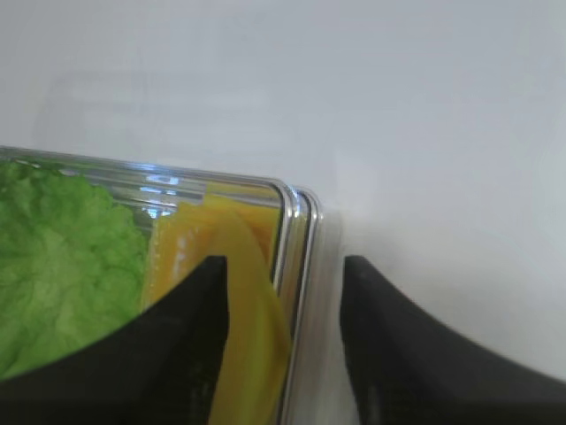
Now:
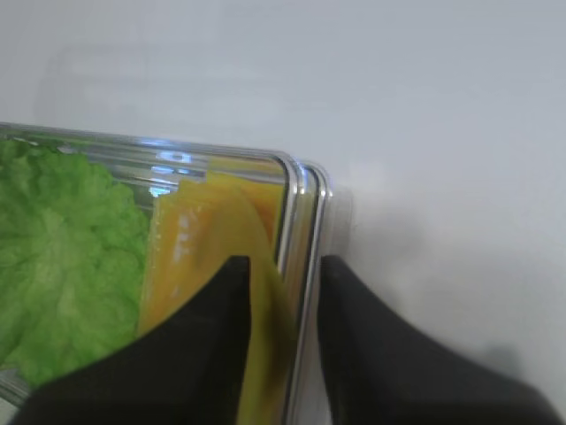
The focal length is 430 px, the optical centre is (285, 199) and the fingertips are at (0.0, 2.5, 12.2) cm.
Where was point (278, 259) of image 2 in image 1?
[273, 278]
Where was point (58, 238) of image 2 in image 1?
[58, 257]
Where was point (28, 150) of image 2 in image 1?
[31, 173]
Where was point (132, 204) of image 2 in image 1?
[131, 224]
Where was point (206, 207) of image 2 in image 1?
[203, 228]
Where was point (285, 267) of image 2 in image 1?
[280, 286]
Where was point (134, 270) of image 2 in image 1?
[132, 288]
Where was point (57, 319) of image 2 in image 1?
[55, 335]
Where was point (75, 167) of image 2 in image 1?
[76, 189]
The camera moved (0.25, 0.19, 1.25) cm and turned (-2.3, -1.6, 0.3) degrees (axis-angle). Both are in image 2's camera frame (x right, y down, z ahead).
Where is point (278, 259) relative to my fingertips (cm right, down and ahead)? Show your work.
Match in image 1: (273, 278)
Lens distortion: small
Corrected for the turn = (273, 278) rotated by (2.3, 1.6, -0.3) degrees = (285, 260)
Disparity in x = 285 - 278 = 7 px, too small to triangulate
Depth ≈ 13.1 cm
Right of the camera = (x - centre x) × depth / focal length = (278 - 285) × 13.1 / 430 = -0.2 cm
Down from the camera = (y - centre y) × depth / focal length = (259 - 199) × 13.1 / 430 = 1.8 cm
From the fingertips = (right, down, depth) - fingertips = (-0.2, 1.8, 13.1) - (0.0, 2.5, 12.2) = (-0.2, -0.7, 0.9) cm
Between the fingers? maybe
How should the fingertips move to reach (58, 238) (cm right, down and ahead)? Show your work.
Match in image 1: (58, 257)
Lens distortion: small
Corrected for the turn = (58, 257) rotated by (2.3, 1.6, -0.3) degrees = (74, 240)
Disparity in x = 74 - 58 = 16 px
Pixels from centre = 74 - 285 = -211 px
Depth = (focal length × move right - pixels from centre × move ahead) / disparity = (430 × 0.25 - (-211) × 1.25) / 16 = (107.5 - (-263.75)) / 16 = 371.25 / 16 = 23.2 cm
Right of the camera = (x - centre x) × depth / focal length = (58 - 285) × 23.2 / 430 = -12.2 cm
Down from the camera = (y - centre y) × depth / focal length = (238 - 199) × 23.2 / 430 = 2.1 cm
From the fingertips = (right, down, depth) - fingertips = (-12.2, 2.1, 23.2) - (0.0, 2.5, 12.2) = (-12.2, -0.4, 11.0) cm
Between the fingers? no
